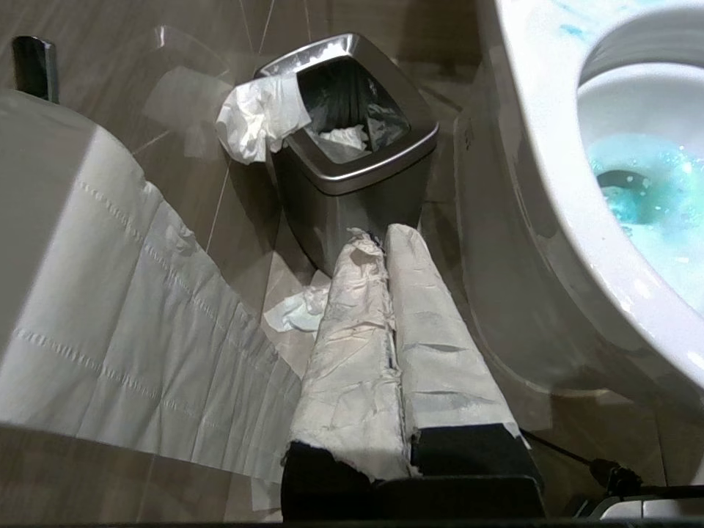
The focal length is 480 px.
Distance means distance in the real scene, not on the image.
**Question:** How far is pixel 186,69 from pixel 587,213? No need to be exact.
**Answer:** 368 mm.

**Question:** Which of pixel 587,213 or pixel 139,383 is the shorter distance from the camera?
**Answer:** Pixel 139,383.

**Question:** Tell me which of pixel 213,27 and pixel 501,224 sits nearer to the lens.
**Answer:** Pixel 213,27.

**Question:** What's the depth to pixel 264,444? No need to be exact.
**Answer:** 405 mm.

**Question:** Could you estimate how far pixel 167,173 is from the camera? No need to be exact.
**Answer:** 419 mm.

